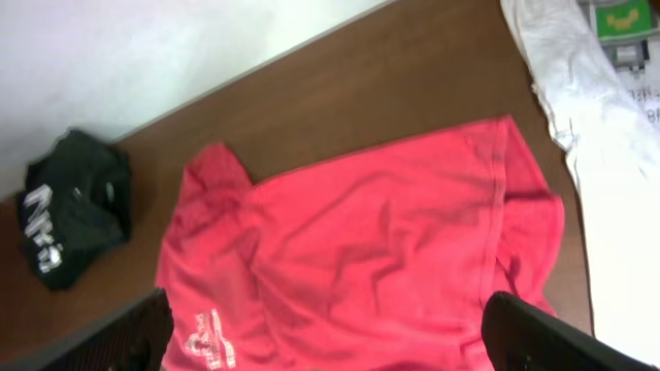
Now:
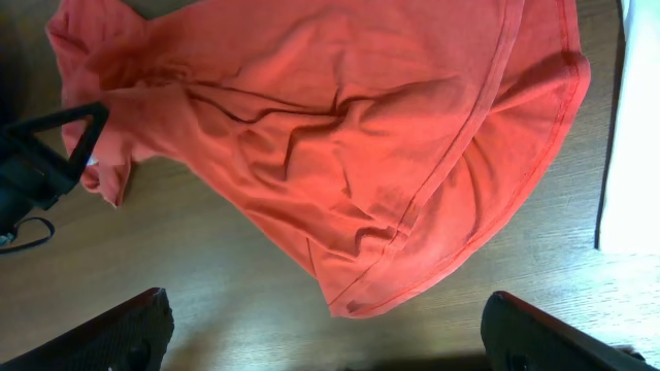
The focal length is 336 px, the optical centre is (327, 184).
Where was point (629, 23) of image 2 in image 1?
[579, 187]
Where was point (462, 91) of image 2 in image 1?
[474, 224]
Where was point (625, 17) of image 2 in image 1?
[576, 183]
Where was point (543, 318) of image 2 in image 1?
on the gripper
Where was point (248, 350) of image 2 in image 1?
out of view
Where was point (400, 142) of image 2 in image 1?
[431, 258]
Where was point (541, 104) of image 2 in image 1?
[531, 236]
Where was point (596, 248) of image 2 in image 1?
hidden
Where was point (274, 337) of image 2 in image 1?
out of view
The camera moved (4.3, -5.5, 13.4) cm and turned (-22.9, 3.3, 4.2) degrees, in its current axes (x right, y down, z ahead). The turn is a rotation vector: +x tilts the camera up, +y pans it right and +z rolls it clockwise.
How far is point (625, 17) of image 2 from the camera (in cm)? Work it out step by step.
Same point in image 1: (576, 183)
Lens distortion: small
Without the rotation = (576, 183) rotated by (22.9, -3.3, -4.2) degrees = (563, 25)
Shift in x = 563 - 625 = -62 px
Pixels from centre = 563 - 327 = 236 px
Depth = (focal length * move right - pixels from centre * move ahead) / shift = (336 * 4.3 - 236 * 13.4) / (-62) = (1444.8 - 3162.4) / (-62) = -1717.6 / (-62) = 27.7 cm
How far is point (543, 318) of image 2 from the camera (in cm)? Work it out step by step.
Same point in image 1: it moves with the camera, so can't triangulate
Estimated depth ~ 7.4 cm
